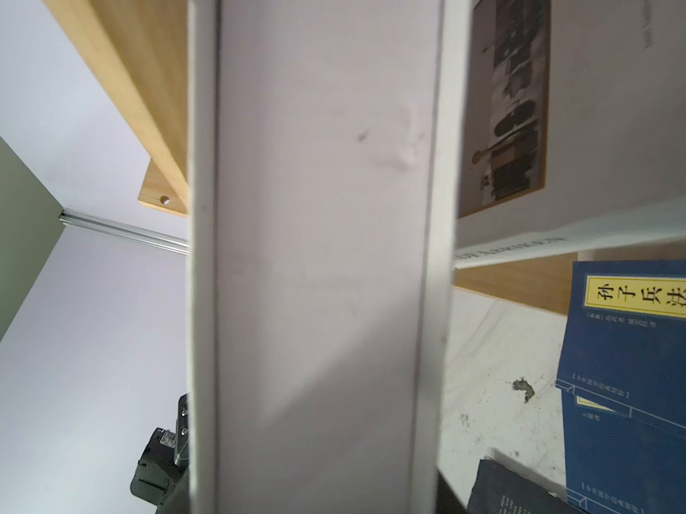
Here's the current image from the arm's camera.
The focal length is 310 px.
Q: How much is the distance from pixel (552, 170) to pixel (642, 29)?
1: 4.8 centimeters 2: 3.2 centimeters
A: 1
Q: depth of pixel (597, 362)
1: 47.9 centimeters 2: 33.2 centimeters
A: 2
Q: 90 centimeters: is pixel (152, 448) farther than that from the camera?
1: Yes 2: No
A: 2
